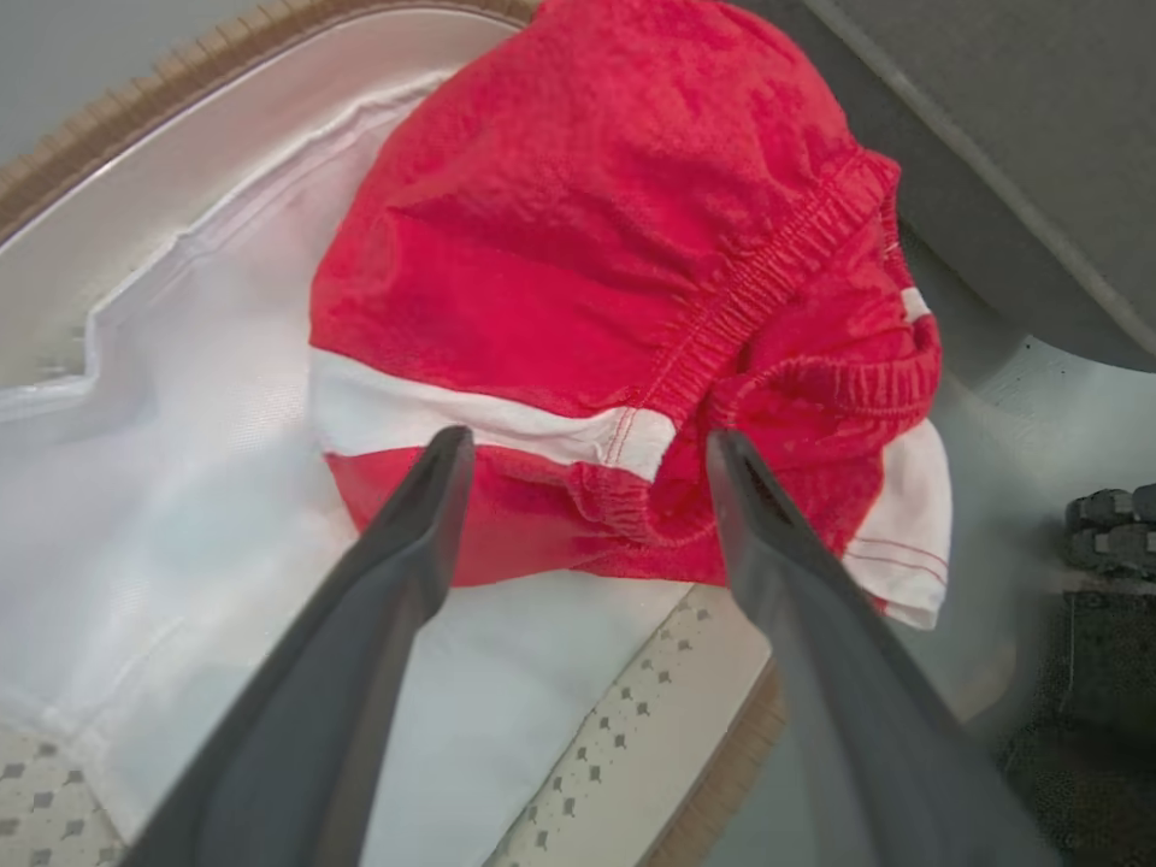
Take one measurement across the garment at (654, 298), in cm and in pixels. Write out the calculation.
True size ≈ 20.6 cm
Edges: (318, 268), (934, 324)
Apparent size = √((934 − 318)² + (324 − 268)²) = 619 px
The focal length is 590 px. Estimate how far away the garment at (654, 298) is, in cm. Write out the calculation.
Depth = focal length × true size ÷ apparent size = 590 × 20.6 ÷ 619 = 19.6 cm
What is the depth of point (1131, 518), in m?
0.318
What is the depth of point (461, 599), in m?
0.233
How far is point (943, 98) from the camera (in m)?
0.251
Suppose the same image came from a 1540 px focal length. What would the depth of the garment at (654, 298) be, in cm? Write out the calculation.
Depth = focal length × true size ÷ apparent size = 1540 × 20.6 ÷ 619 = 51.3 cm
